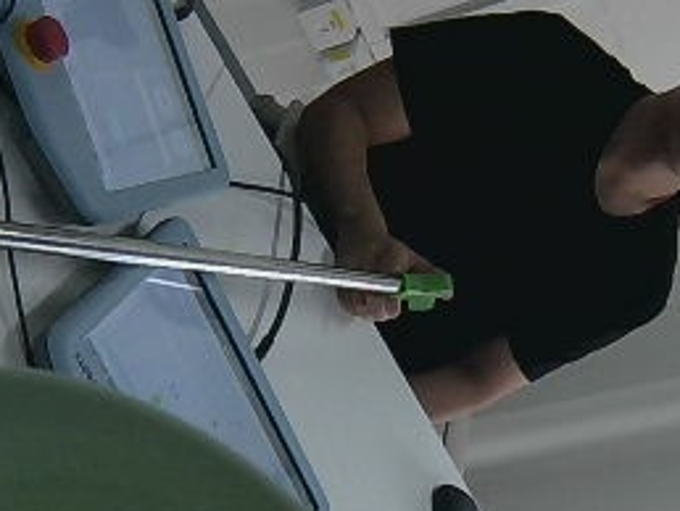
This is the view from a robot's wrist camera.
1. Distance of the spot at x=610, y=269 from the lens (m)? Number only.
1.508
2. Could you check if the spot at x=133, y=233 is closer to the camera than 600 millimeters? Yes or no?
no
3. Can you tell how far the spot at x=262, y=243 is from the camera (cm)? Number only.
114.8
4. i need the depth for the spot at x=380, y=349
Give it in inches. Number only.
52.1
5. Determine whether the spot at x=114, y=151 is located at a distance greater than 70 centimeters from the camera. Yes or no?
yes
